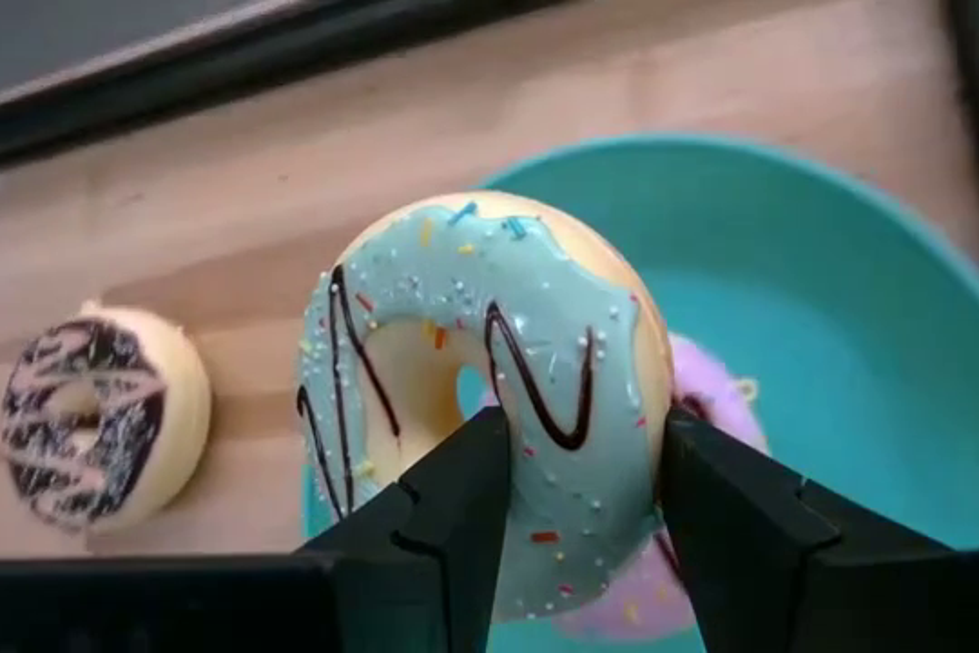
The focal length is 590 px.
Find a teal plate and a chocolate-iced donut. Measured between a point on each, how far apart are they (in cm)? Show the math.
Teal plate: pixel (885, 361), depth ≈ 15.6 cm
Chocolate-iced donut: pixel (96, 427), depth ≈ 21.3 cm
Gap across the image ≈ 25.3 cm
Depth gap = 21.3 - 15.6 = 5.7 cm
Distance = √(gap across the image² + depth gap²) = √(25.3² + 5.7²) = 25.9 cm
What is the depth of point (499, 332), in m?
0.099
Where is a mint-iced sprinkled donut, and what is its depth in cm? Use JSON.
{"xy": [486, 372], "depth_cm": 10.4}
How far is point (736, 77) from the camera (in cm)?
18.3
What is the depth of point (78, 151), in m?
0.270
